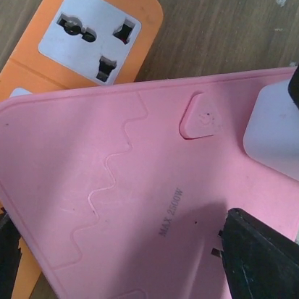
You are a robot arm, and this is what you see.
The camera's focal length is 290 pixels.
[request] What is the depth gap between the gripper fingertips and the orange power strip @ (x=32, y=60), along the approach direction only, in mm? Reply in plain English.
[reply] For the fingertips to be even with the orange power strip @ (x=32, y=60), the arm must advance 41 millimeters.
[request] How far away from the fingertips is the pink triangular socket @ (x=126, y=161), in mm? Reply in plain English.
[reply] The gap between the jaw tips and the pink triangular socket @ (x=126, y=161) is about 25 millimeters.
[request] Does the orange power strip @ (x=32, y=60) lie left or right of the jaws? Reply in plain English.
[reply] To center on the orange power strip @ (x=32, y=60), the arm must translate left.
